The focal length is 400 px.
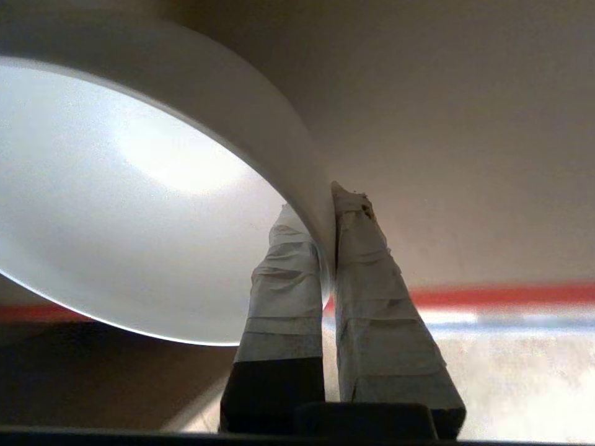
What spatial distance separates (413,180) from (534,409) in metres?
0.612

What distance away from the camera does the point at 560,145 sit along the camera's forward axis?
0.484 feet

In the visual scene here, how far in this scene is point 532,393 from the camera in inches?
23.69

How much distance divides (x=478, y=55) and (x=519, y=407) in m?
0.632

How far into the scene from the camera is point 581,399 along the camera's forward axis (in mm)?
579

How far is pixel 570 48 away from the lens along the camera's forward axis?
14.4 cm

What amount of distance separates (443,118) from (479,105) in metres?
0.014

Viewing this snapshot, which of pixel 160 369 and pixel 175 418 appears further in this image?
pixel 160 369

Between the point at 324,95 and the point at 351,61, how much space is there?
1.8 centimetres

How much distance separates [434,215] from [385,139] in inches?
1.50

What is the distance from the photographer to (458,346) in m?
0.640

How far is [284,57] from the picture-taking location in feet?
0.598

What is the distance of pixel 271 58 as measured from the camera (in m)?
0.184

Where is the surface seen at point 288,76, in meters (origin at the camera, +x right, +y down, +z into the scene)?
(-0.004, -0.067, 0.183)

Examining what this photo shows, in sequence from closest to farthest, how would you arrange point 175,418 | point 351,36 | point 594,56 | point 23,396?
point 594,56
point 351,36
point 175,418
point 23,396

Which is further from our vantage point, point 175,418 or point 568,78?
point 175,418

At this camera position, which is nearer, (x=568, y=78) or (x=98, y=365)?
(x=568, y=78)

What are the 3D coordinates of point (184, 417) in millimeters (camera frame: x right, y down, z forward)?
(-97, 167, 339)

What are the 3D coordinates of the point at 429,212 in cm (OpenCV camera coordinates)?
(5.4, -0.4, 16.6)

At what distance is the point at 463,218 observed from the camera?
16.2cm

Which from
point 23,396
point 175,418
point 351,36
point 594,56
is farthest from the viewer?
point 23,396

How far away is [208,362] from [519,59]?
1.313 feet

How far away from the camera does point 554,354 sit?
590 mm
